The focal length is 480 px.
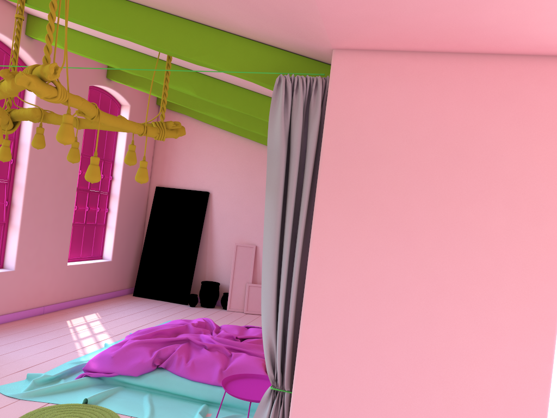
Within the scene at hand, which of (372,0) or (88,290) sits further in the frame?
(88,290)

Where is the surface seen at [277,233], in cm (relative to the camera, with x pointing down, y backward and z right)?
(12, -310, -1)

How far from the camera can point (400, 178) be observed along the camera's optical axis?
286 cm

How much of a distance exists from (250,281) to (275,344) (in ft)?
20.1

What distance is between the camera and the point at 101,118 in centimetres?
326

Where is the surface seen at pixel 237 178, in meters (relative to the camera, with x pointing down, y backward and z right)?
(-0.71, -9.46, -0.81)

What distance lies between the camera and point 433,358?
109 inches

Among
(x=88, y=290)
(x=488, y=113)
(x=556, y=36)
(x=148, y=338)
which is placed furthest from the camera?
(x=88, y=290)

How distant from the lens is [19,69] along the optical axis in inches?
259

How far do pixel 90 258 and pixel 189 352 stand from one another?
174 inches

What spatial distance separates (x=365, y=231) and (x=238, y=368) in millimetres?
2515

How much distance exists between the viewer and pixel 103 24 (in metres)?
3.76

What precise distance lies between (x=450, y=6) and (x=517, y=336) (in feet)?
5.83

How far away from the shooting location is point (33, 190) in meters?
6.81

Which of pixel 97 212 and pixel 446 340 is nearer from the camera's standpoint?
pixel 446 340

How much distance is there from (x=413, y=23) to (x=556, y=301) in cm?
168

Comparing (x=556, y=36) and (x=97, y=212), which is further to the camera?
(x=97, y=212)

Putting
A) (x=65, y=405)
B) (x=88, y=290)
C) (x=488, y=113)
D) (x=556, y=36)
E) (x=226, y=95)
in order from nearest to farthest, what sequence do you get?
(x=556, y=36) → (x=488, y=113) → (x=65, y=405) → (x=226, y=95) → (x=88, y=290)

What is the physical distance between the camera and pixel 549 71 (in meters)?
2.69

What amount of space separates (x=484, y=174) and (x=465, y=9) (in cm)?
93

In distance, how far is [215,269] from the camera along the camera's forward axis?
9506mm

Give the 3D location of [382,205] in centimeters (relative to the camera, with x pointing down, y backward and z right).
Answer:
(-5, -288, 62)

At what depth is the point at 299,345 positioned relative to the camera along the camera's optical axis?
297 centimetres
